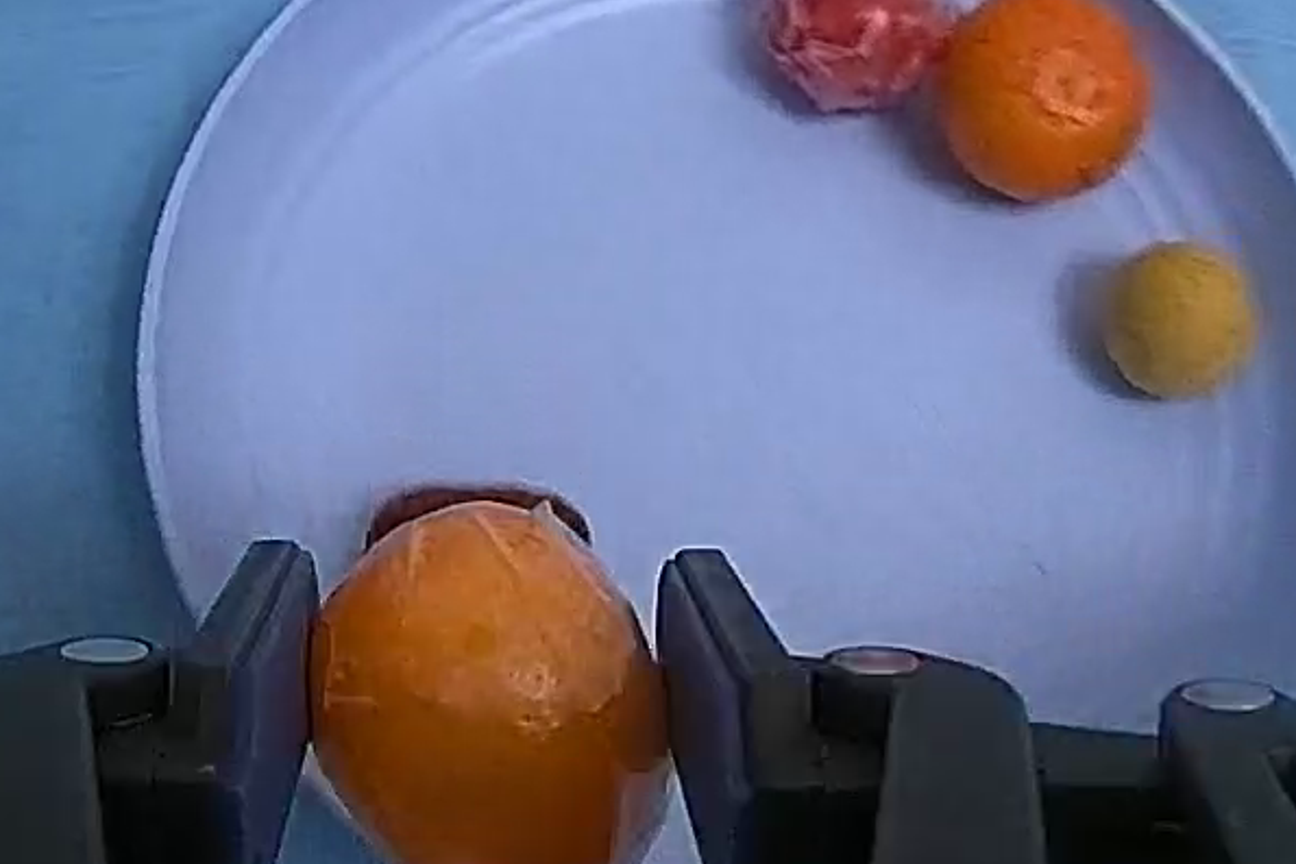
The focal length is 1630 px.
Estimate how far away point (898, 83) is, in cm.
27.6
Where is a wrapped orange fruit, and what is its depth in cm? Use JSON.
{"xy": [486, 736], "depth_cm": 12.6}
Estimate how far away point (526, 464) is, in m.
0.257
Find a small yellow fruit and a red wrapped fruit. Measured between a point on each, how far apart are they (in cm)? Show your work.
Small yellow fruit: at (1179, 323), depth ≈ 25.0 cm
Red wrapped fruit: at (852, 29), depth ≈ 27.0 cm
Offset in the image plane ≈ 7.1 cm
Depth offset = 27.0 − 25.0 = 2.0 cm
Total distance = √(offset in the image plane² + depth offset²) = √(7.1² + 2.0²) = 7.4 cm
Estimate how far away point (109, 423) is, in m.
0.263
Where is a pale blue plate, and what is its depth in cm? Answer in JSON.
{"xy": [526, 220], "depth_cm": 27.6}
